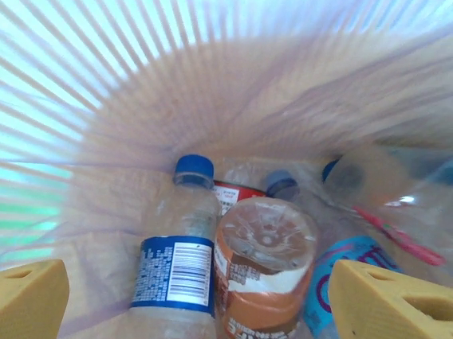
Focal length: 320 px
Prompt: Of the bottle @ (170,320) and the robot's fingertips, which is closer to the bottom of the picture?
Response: the bottle @ (170,320)

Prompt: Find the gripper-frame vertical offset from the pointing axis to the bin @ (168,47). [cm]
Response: up: 5.5 centimetres

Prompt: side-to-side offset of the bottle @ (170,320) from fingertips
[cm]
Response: left: 1.5 centimetres

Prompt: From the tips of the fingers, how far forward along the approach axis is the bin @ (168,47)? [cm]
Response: around 7.5 centimetres

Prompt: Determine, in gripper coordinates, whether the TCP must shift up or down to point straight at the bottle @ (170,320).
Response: down

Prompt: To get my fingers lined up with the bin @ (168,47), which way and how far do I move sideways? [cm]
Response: left: 1.3 centimetres

